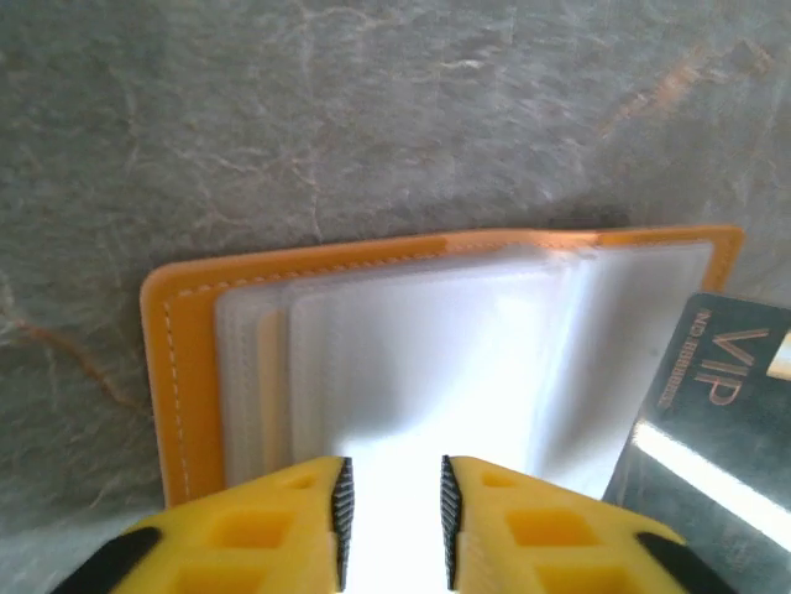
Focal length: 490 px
Prompt: How far sideways, vertically and forward or back is the black card located at (717, 421) from the tool tip? A rough figure will do.
Response: 7 cm right; 0 cm up; 1 cm forward.

